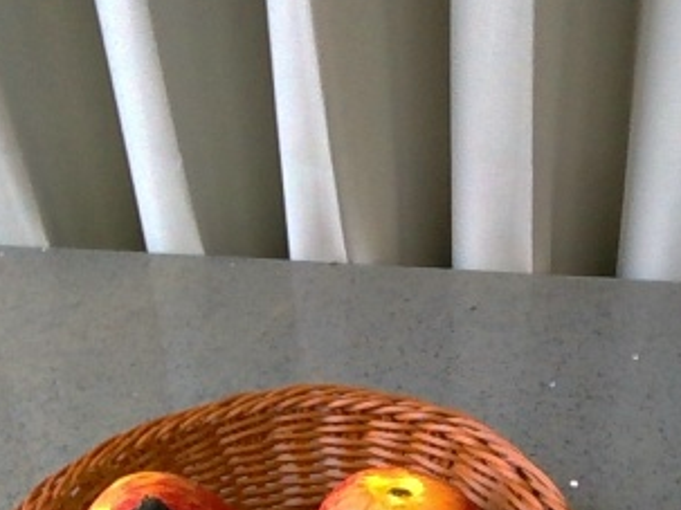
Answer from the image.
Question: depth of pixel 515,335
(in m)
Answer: Approximately 0.610 metres.

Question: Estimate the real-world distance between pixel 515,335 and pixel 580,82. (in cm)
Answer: Approximately 18.9 centimetres.

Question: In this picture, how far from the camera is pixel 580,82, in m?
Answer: Approximately 0.639 metres.

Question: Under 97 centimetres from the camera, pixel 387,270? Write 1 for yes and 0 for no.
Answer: 1

